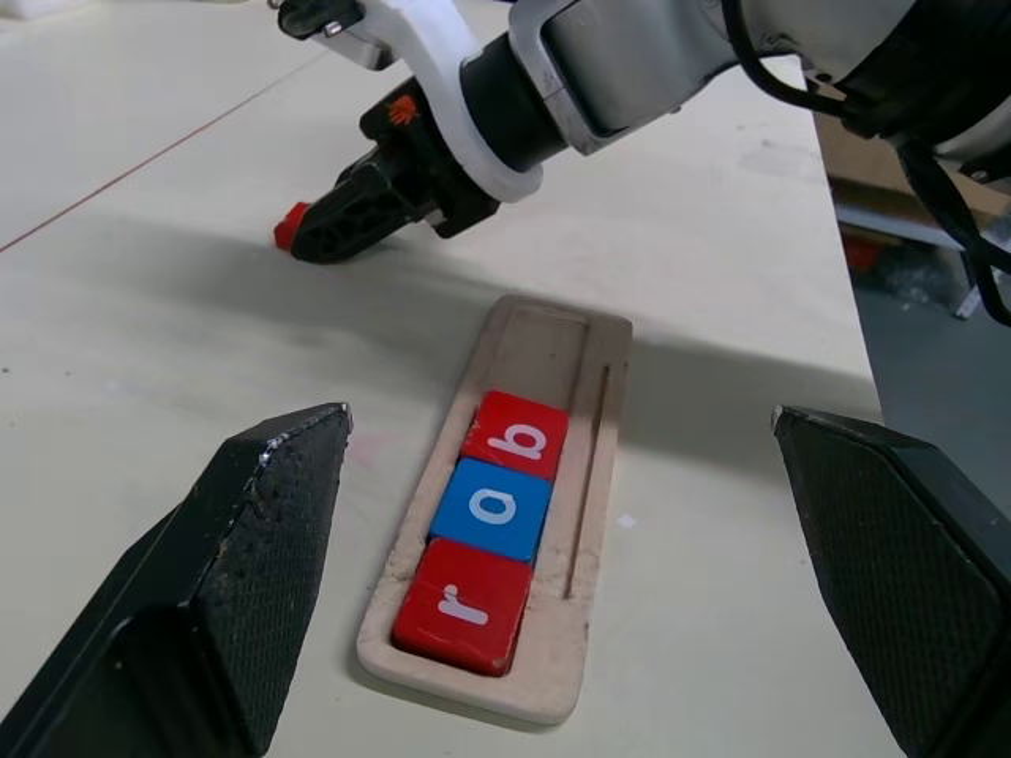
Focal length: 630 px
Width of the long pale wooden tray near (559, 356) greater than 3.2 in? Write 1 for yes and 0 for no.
0
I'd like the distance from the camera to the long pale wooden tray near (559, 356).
10.1 in
